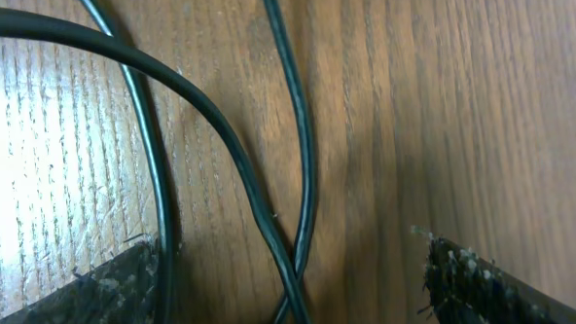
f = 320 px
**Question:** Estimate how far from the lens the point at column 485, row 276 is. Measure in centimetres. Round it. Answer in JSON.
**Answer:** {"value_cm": 7}

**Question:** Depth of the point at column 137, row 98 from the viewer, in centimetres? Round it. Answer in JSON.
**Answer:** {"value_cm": 10}

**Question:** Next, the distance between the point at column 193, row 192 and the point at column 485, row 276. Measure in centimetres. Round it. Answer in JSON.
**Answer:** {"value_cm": 8}

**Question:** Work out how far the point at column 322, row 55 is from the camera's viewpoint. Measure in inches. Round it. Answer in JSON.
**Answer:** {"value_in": 5}

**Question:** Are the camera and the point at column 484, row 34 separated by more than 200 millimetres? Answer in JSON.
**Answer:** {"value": false}

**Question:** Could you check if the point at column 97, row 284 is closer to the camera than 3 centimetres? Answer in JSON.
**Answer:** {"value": false}

